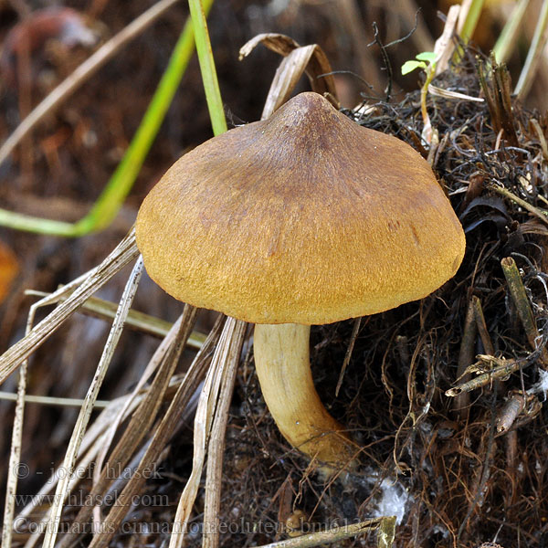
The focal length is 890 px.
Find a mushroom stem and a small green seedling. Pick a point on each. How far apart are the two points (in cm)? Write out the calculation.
Mushroom stem: at (297, 393), depth: about 13.0 cm
Small green seedling: at (430, 72), depth: about 13.2 cm
Offset in the image plane: about 5.2 cm
Depth offset = 13.2 - 13.0 = 0.2 cm
Total distance = sqrt(offset in the image plane^2 + depth offset^2) = sqrt(5.2^2 + 0.2^2) = 5.2 cm
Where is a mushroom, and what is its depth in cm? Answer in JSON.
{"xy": [300, 241], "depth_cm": 10.8}
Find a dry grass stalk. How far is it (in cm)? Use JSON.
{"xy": [220, 444], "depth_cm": 12.9}
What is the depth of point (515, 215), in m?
0.13
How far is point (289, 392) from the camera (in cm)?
13.0
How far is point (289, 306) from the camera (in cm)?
10.7
